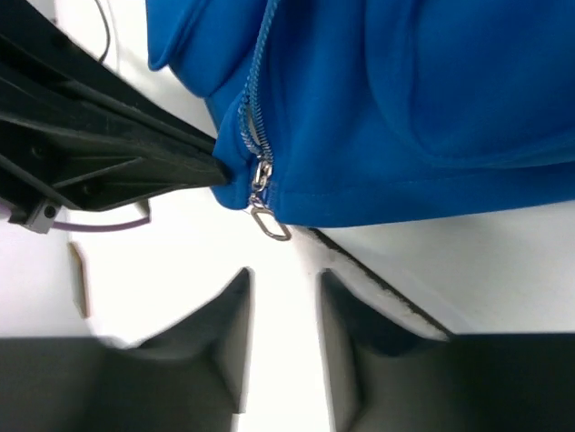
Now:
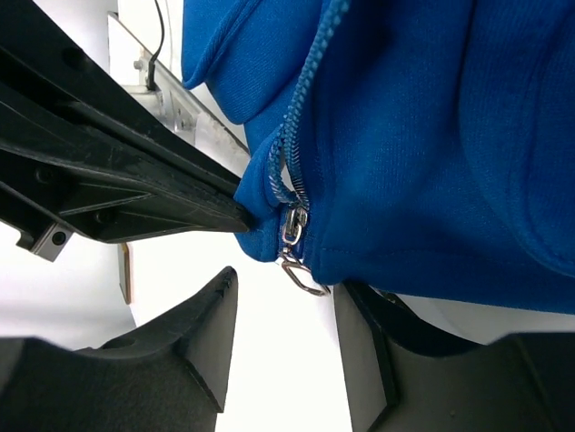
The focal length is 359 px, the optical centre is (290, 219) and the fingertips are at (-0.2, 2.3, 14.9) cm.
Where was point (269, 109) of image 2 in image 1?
[228, 82]
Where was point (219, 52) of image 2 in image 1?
[184, 36]
